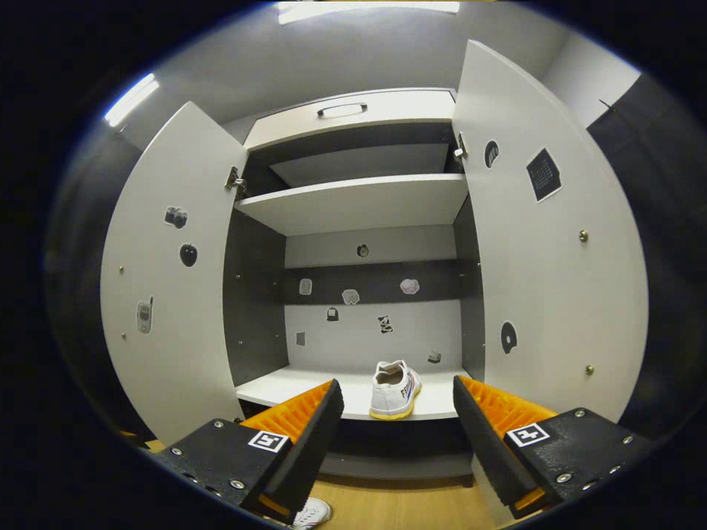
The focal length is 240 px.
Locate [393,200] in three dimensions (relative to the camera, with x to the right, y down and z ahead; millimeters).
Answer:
(84, -160, 492)

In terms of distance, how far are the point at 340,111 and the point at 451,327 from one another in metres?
0.704

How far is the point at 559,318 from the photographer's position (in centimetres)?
12.3

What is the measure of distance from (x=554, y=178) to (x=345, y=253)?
23.29 inches

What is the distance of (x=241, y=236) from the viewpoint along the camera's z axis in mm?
510

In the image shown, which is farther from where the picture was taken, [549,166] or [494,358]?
[494,358]

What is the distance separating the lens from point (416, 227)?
646 mm

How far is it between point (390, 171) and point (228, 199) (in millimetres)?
457

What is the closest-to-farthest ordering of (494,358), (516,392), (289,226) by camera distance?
1. (516,392)
2. (494,358)
3. (289,226)

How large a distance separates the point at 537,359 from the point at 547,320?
0.153ft

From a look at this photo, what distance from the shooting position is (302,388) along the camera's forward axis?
46.7 cm

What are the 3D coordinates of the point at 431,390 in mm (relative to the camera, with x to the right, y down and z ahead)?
(152, 301, 410)

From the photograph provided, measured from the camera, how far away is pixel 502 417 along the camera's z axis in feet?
0.252

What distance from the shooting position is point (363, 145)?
525 millimetres

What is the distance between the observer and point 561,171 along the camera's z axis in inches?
4.11

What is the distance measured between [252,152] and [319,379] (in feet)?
2.222

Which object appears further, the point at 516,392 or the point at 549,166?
the point at 516,392

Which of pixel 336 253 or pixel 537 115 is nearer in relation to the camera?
pixel 537 115

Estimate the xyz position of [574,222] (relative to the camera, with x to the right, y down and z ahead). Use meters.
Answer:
(0.144, -0.035, 0.102)

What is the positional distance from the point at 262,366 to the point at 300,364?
0.150 metres

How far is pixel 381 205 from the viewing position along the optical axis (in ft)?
1.714

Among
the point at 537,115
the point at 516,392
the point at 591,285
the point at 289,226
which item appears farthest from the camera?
the point at 289,226

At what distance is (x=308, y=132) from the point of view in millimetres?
471
